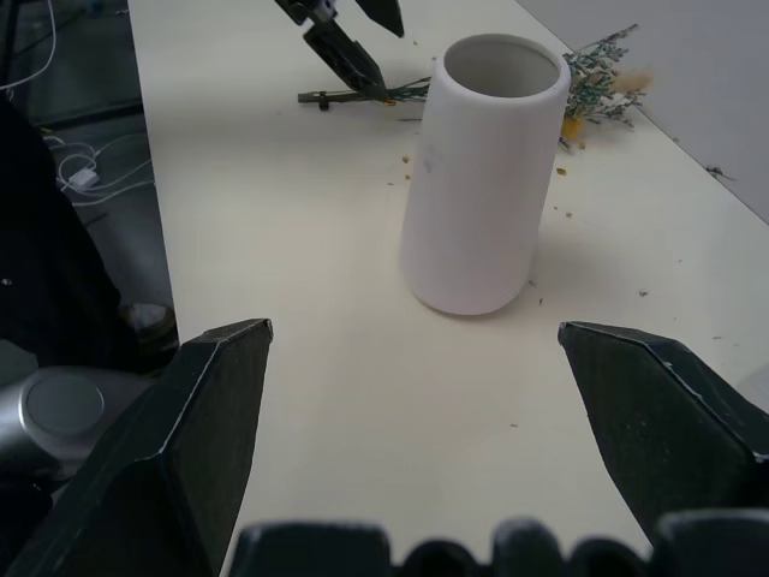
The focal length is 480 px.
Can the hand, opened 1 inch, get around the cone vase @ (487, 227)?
No
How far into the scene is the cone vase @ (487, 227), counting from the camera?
Roughly 233 millimetres
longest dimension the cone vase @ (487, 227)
Roughly 151 millimetres
